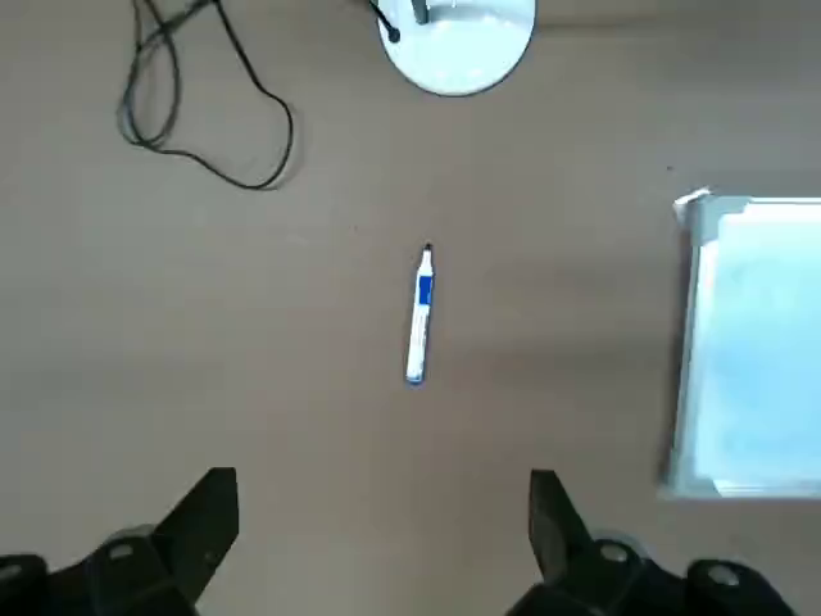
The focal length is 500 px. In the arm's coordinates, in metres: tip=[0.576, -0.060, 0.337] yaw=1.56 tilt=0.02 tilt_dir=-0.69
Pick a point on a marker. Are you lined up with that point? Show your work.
Marker: pixel (423, 295)
Where the gripper would land: (413, 320)
Gap right in the picture ≈ 0.011 m
Gap up in the picture ≈ 0.023 m
Picture right, in the arm's axes = (cos(yaw), sin(yaw)) = (cos(1.56), sin(1.56)) = (0.011, 1.000)
Picture up, in the arm's axes = (-sin(yaw), cos(yaw)) = (-1.000, 0.011)
Move = gap right × picture right + gap up × picture up = 0.011 × (0.011, 1.000) + 0.023 × (-1.000, 0.011) = (-0.023, 0.011) m
New position = tip + move = (0.576, -0.060) + (-0.023, 0.011) = (0.553, -0.049) m
Distance to move = √((-0.023)² + 0.011²) = 0.025 m
Lined up (within 0.02 m)? 0.025 ≥ 0.02, so no
